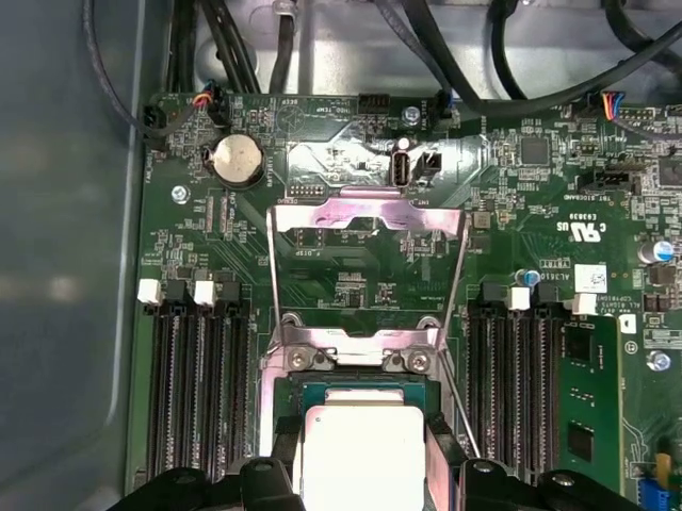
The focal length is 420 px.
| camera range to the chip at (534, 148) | 18 cm |
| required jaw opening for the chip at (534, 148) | 1 cm |
